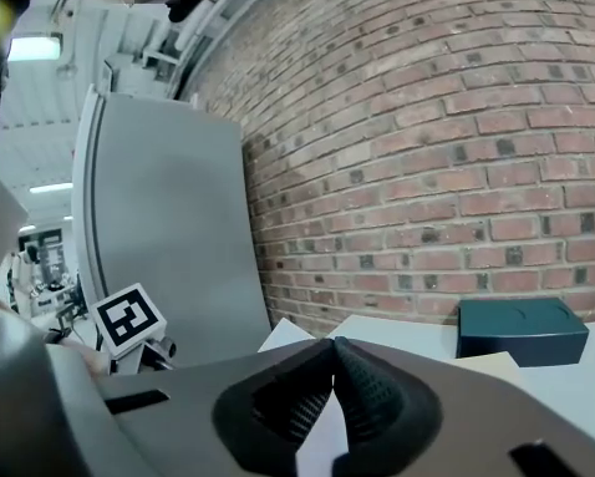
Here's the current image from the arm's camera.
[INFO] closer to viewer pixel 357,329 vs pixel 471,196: pixel 471,196
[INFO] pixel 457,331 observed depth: 0.313 m
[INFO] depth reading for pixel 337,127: 0.511 m
